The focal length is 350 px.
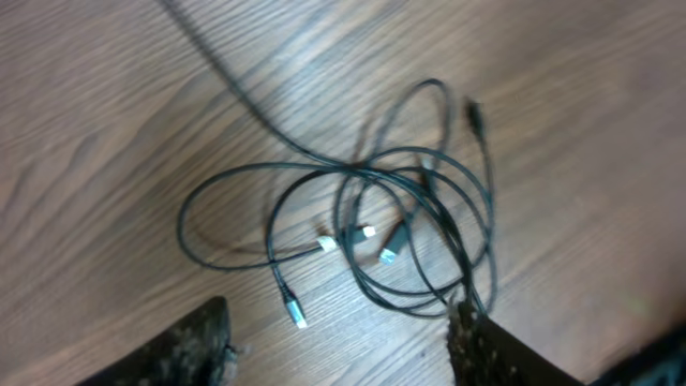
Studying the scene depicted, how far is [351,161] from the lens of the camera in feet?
0.92

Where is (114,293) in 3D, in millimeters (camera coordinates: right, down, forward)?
(-179, 78, 269)

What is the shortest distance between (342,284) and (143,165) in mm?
185

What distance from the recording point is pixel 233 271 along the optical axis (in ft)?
0.93

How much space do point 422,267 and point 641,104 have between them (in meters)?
0.26

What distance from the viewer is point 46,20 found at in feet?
0.71

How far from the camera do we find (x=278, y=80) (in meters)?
0.25

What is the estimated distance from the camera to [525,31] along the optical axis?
28.3 centimetres

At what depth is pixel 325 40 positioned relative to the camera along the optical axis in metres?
0.25

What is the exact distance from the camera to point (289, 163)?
27.0 centimetres

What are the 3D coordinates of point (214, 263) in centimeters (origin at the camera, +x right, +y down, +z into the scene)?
(-10.4, 5.6, 27.9)

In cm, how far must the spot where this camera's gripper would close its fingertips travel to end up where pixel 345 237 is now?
19.8

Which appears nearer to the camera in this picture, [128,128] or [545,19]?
[128,128]

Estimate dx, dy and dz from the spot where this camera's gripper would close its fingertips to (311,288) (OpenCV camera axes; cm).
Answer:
(-2.7, 4.9, 20.8)

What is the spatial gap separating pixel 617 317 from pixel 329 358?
0.33 metres

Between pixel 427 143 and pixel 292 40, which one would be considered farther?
pixel 427 143

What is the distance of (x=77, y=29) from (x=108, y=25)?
19mm

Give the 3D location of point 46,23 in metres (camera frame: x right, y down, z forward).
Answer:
(-0.187, -0.107, 0.218)

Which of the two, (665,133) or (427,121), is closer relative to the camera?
(427,121)

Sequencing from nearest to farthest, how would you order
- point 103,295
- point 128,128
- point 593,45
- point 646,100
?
point 128,128
point 103,295
point 593,45
point 646,100

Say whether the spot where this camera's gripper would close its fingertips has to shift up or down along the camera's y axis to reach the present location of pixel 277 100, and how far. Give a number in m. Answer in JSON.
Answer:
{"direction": "up", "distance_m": 0.103}

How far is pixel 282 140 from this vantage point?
0.871 ft

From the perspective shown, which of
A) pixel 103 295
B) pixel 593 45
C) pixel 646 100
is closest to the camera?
pixel 103 295

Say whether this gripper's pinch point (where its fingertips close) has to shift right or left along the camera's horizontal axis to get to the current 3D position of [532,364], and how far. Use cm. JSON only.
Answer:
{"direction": "right", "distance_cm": 3.4}

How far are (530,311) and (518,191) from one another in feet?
0.45

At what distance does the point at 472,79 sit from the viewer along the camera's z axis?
0.28 m

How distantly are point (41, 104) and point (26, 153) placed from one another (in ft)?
0.12
